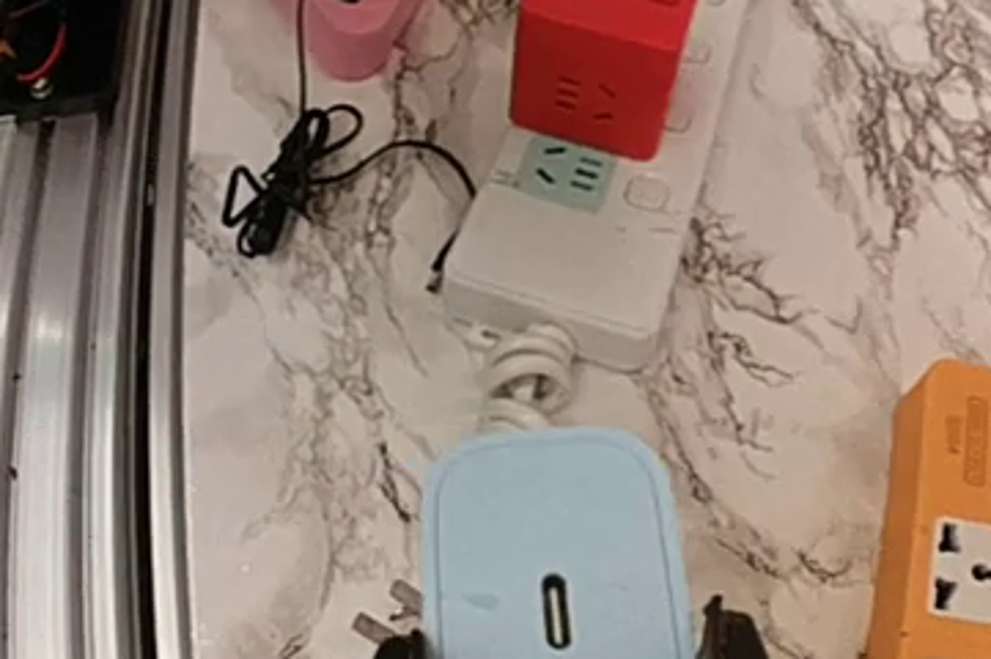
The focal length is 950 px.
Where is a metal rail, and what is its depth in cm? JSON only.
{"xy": [28, 454], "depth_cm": 30.3}
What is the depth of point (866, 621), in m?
0.285
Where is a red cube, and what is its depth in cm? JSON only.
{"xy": [608, 42], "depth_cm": 32.2}
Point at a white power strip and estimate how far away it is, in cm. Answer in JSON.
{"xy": [588, 234], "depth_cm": 34.0}
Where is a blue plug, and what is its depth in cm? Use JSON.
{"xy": [555, 619], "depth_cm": 9.0}
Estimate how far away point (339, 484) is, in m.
0.308
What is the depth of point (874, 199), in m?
0.397
